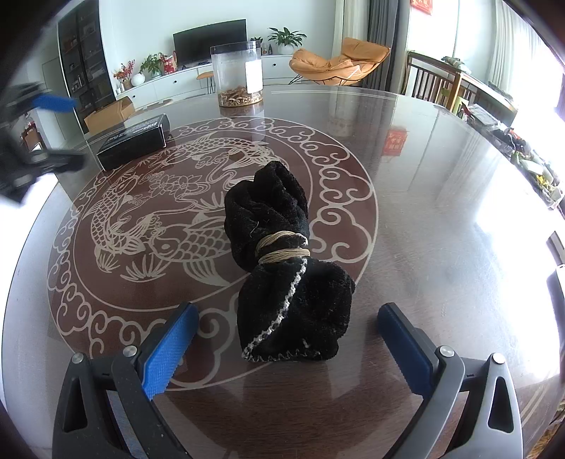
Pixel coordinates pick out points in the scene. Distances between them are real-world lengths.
Checking: how far is point column 416, row 83 from point column 293, row 288? 244.0 centimetres
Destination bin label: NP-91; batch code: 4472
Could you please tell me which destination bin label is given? The destination bin label is NP-91.
Could you tell me how far apart point column 233, row 293 and the spot at column 441, row 183 really are? 23.6 centimetres
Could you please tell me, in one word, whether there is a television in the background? Yes
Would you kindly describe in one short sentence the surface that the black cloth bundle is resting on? It is resting on a glossy brown table with a decorative pattern of fish and swirls.
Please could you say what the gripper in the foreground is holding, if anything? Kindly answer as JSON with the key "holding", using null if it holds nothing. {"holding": null}
For point column 416, row 83 and point column 233, row 293, how much farther from the camera is the first? 129.6 centimetres
